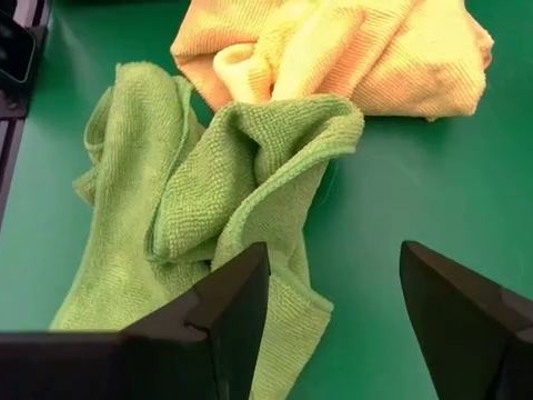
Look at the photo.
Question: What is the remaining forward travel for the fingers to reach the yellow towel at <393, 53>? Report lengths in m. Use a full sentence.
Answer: Looking down the gripper's axis, the fingertips are behind the yellow towel at <393, 53> by 0.123 m.

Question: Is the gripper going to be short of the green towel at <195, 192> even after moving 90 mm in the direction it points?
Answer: No

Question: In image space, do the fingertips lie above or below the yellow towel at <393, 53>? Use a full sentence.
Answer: In the photo, the fingertips are below the yellow towel at <393, 53>.

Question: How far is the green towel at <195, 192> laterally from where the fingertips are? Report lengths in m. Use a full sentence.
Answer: Relative to the jaws, the side-to-side position of the green towel at <195, 192> is 0.058 m left.

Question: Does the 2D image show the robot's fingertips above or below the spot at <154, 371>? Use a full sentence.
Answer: In the 2D image, the robot's fingertips are above the spot at <154, 371>.

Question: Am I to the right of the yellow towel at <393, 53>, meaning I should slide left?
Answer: No

